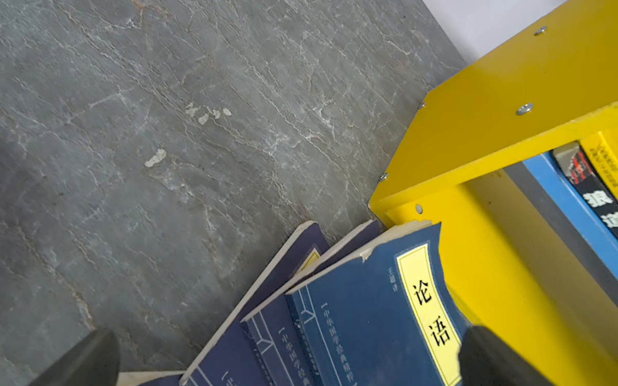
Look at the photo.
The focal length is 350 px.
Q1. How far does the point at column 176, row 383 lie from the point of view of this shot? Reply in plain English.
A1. The camera sees the point at column 176, row 383 at a depth of 0.188 meters.

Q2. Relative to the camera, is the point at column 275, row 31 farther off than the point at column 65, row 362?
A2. Yep

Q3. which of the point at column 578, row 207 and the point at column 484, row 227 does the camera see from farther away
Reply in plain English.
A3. Checking the point at column 578, row 207 against the point at column 484, row 227, the farther from the camera turns out to be the point at column 484, row 227.

